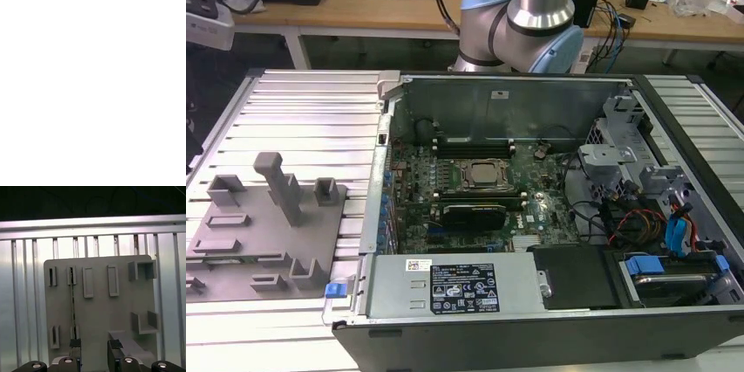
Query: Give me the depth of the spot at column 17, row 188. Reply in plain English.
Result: The spot at column 17, row 188 is at a depth of 116 cm.
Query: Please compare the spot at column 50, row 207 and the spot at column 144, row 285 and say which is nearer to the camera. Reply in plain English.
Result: Comparing the spot at column 50, row 207 and the spot at column 144, row 285, the smaller distance from the camera belongs to the spot at column 144, row 285.
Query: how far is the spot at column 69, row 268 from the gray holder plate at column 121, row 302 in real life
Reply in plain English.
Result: The gray holder plate at column 121, row 302 and the spot at column 69, row 268 are 12 cm apart.
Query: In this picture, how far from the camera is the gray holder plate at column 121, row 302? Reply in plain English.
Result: The gray holder plate at column 121, row 302 has a depth from the camera of 36 cm.
